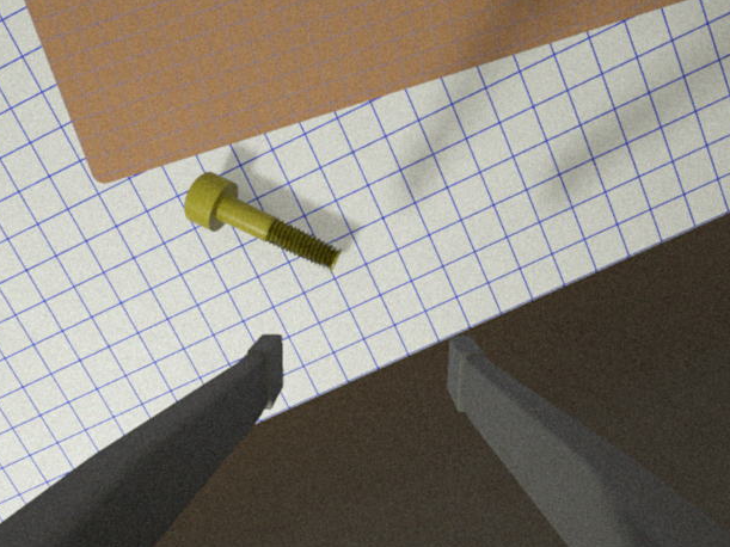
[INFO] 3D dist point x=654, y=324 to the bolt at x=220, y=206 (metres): 0.70
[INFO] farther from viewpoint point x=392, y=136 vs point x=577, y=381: point x=577, y=381
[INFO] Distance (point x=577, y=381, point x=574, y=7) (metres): 0.50
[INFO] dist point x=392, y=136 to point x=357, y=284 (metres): 0.11
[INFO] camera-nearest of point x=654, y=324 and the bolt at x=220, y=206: bolt at x=220, y=206
